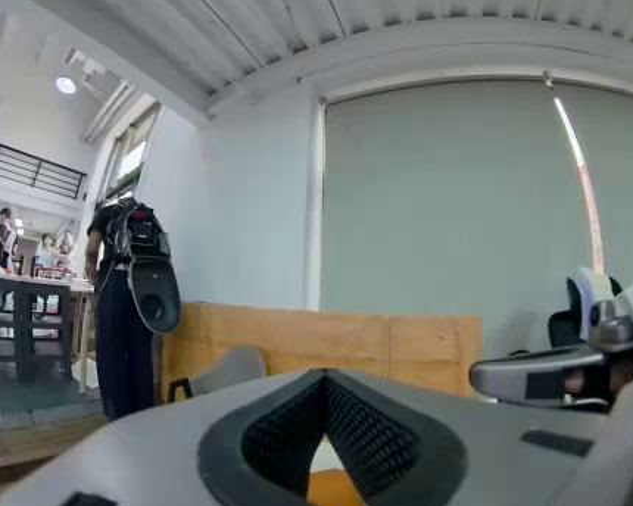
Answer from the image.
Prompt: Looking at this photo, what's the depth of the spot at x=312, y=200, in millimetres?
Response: 1316mm from the camera.

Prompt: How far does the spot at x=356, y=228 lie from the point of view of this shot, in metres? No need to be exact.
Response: The camera is 1.28m from the spot at x=356, y=228.

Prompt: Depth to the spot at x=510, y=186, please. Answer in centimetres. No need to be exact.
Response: Approximately 97cm.

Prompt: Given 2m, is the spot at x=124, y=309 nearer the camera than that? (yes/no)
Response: yes

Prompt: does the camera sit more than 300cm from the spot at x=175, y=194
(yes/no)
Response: no

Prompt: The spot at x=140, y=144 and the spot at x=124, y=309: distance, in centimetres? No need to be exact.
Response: Roughly 437cm in a straight line.

